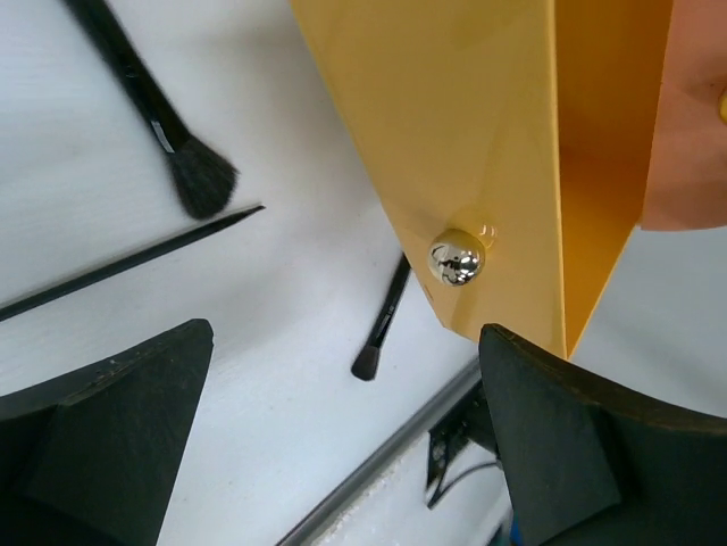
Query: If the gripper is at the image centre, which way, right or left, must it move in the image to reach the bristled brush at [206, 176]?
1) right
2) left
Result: 2
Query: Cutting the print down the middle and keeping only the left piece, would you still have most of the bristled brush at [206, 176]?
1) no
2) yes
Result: 2
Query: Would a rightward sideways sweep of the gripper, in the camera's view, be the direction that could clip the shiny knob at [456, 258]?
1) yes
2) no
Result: 1
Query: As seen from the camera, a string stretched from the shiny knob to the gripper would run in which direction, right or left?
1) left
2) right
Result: 1
